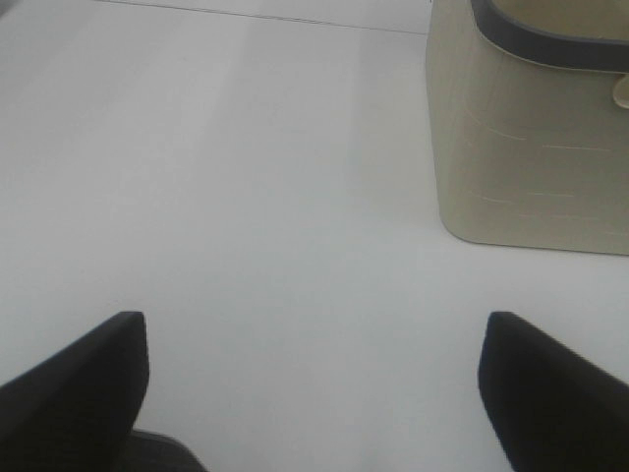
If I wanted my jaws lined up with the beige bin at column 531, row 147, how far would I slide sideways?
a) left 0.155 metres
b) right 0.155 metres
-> b)
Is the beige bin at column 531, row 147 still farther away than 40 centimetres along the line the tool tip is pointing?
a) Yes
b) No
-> b)
